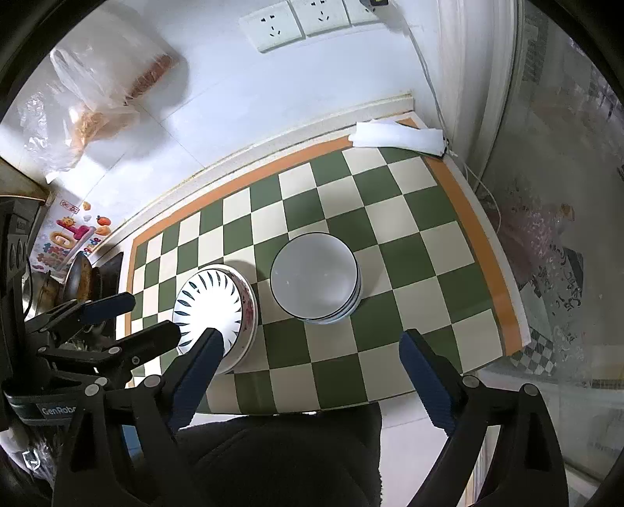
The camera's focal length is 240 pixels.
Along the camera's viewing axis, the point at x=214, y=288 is 43 centimetres out.
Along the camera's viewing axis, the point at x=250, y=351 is 39 centimetres out.
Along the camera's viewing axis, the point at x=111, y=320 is 56 centimetres out.
